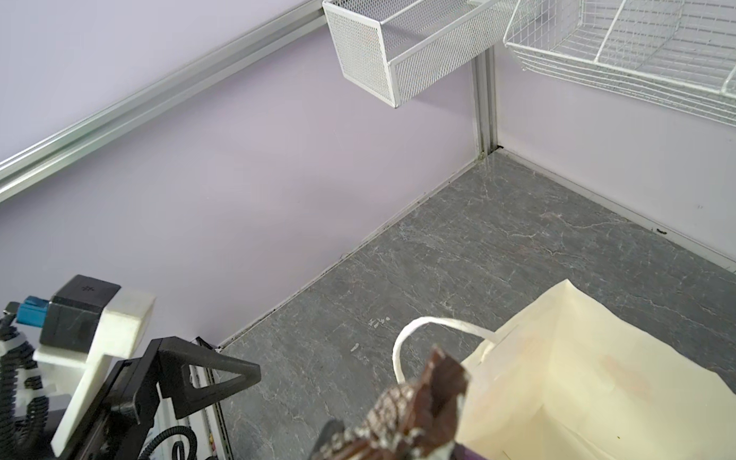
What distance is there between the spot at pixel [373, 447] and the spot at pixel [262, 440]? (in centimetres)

55.0 cm

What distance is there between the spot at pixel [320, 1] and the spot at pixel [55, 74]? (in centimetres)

32.8 cm

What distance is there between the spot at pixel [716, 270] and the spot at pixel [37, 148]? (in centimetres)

88.4 cm

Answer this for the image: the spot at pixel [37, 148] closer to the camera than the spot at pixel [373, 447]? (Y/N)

N

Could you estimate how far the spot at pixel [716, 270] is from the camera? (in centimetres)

48.5 cm

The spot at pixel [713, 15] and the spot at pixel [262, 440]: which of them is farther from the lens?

The spot at pixel [262, 440]

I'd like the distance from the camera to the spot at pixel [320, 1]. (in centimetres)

49.7 cm

